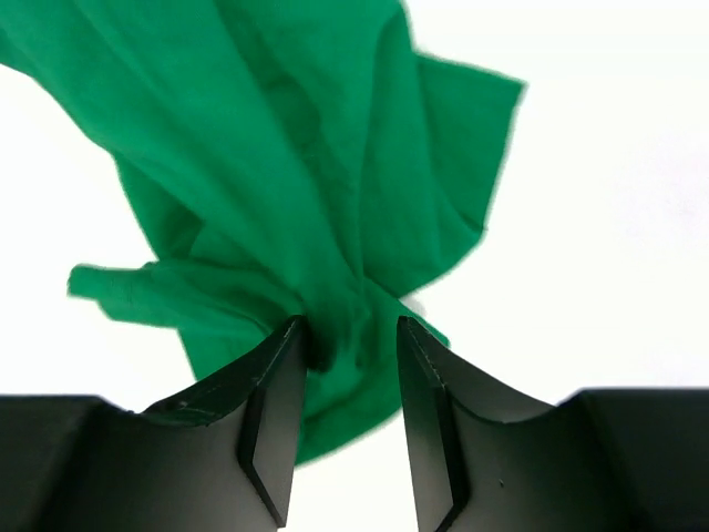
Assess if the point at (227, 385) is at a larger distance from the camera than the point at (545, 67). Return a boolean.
false
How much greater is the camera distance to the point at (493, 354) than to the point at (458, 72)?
around 58 mm
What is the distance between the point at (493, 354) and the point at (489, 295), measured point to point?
around 34 mm
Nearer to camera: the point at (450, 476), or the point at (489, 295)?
the point at (450, 476)
